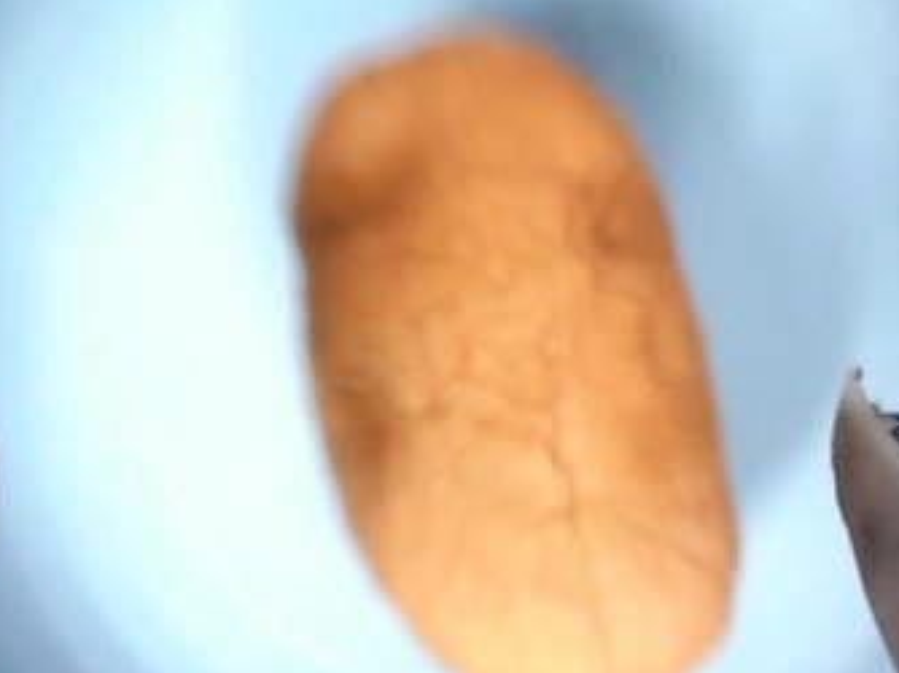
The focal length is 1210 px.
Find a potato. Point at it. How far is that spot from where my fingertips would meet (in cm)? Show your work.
Where the fingertips would meet: at (421, 434), depth ≈ 13.4 cm
Potato: at (512, 356), depth ≈ 15.1 cm
Forward = object depth - fingertip depth = 15.1 - 13.4 = 1.7 cm
Right of the fingertips ≈ 1.1 cm
Down from the fingertips ≈ -0.6 cm
Straight-line distance = sqrt(forward^2 + right^2 + down^2) = sqrt(1.7^2 + 1.1^2 + (-0.6)^2) = 2.1 cm
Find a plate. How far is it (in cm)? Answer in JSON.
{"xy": [82, 176], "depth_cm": 21.0}
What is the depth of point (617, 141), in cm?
16.3
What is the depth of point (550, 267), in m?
0.15
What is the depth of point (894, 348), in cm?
19.8
